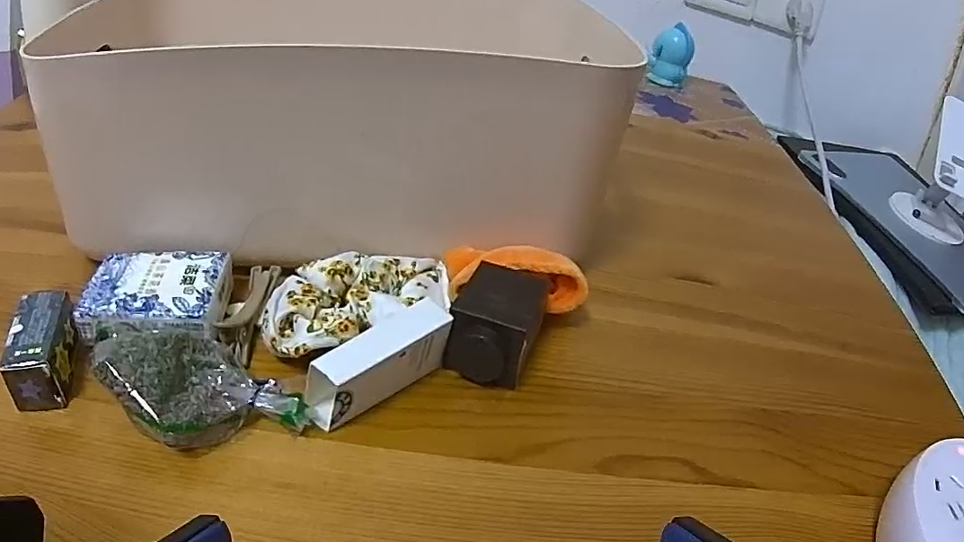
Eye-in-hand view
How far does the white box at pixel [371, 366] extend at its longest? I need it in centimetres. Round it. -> 6 cm
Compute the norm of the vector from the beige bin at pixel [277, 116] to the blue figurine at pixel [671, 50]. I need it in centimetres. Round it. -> 53 cm
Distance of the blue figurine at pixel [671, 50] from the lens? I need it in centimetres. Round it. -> 63 cm
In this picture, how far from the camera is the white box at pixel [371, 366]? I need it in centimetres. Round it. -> 23 cm
